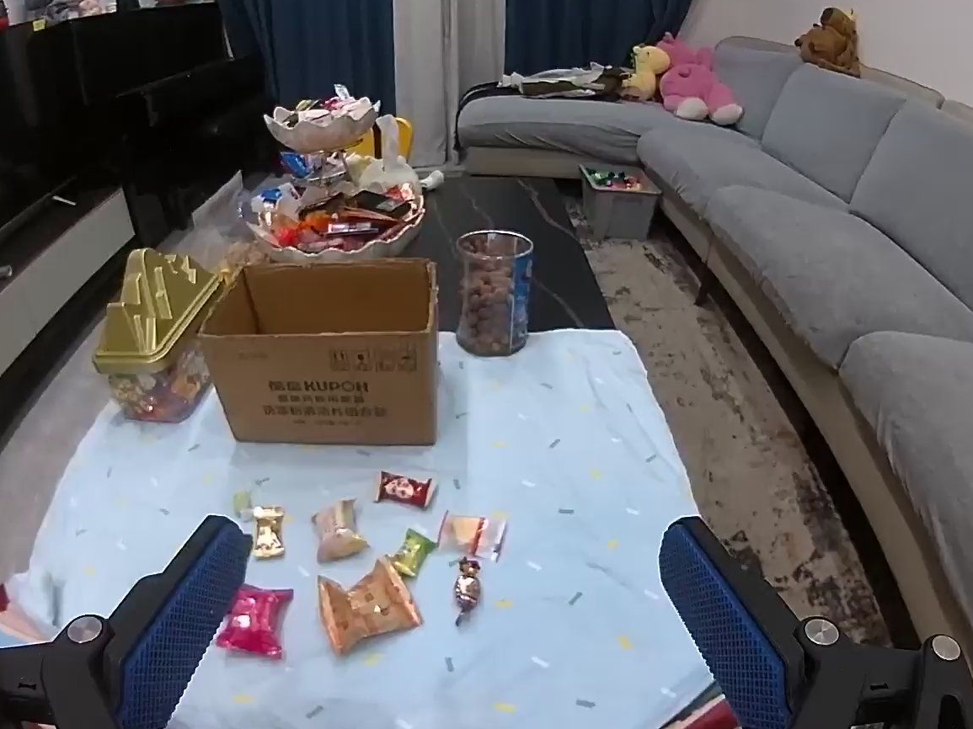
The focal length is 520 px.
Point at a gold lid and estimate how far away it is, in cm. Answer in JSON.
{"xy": [162, 301], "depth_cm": 56.1}
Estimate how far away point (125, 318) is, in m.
0.513
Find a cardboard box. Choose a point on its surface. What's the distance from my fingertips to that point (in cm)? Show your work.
Where the fingertips would meet: pixel (458, 508), depth ≈ 12.9 cm
Cardboard box: pixel (326, 351), depth ≈ 47.3 cm
Ahead = object depth − fingertip depth = 47.3 − 12.9 = 34.4 cm
Right of the fingertips ≈ -12.0 cm
Down from the fingertips ≈ -5.0 cm
Distance = √(ahead² + right² + down²) = √(34.4² + (-12.0)² + (-5.0)²) = 36.8 cm
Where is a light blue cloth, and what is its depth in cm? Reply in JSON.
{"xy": [574, 658], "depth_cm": 36.3}
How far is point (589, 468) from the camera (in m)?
0.523
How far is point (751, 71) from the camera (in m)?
1.881
